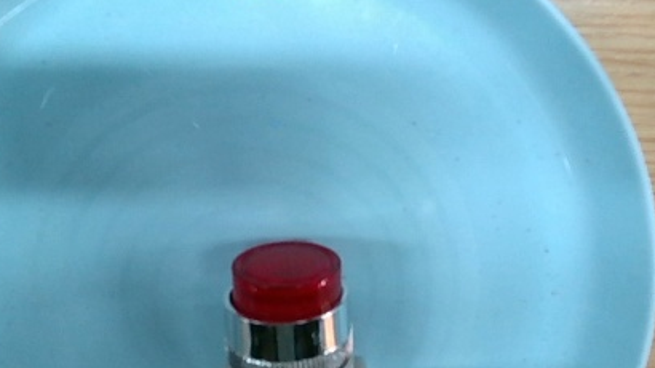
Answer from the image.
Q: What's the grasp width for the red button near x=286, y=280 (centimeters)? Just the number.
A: 2.3
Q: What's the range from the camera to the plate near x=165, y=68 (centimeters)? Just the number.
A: 13.7
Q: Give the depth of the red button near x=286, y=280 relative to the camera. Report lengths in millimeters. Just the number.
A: 129
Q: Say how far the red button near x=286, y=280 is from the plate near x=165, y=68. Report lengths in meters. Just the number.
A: 0.054
